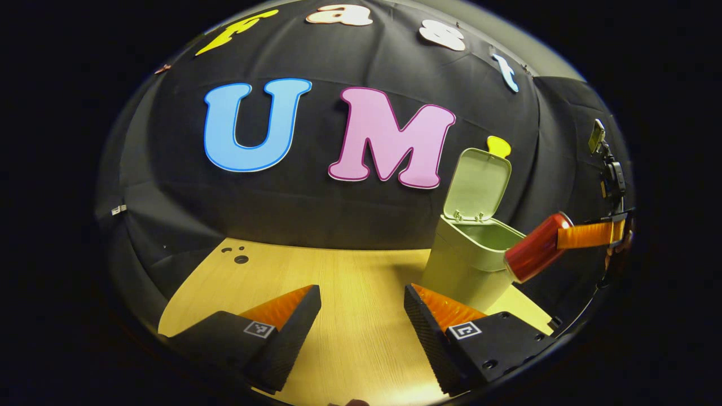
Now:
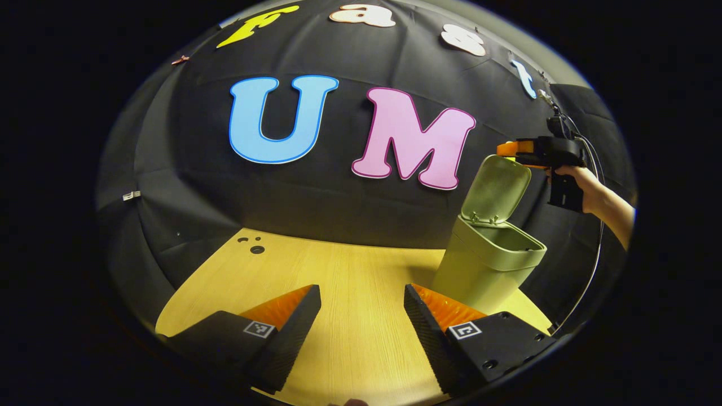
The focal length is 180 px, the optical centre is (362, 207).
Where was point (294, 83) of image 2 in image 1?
[267, 88]
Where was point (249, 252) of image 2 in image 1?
[233, 262]
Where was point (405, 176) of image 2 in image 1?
[384, 177]
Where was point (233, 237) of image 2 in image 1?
[217, 247]
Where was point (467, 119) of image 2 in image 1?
[447, 115]
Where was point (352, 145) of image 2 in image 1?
[328, 148]
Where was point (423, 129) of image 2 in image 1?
[400, 128]
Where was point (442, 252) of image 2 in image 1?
[428, 252]
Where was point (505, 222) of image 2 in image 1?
[491, 219]
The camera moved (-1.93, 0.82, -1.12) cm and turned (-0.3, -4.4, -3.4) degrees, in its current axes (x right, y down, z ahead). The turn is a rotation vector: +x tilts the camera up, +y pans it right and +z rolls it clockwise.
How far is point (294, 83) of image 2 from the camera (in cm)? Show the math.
Match in image 1: (267, 88)
Lens distortion: too large to triangulate
Depth ≈ 34.4 cm
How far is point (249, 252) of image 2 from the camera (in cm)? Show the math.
Match in image 1: (233, 262)
Lens distortion: too large to triangulate
Depth ≈ 48.8 cm
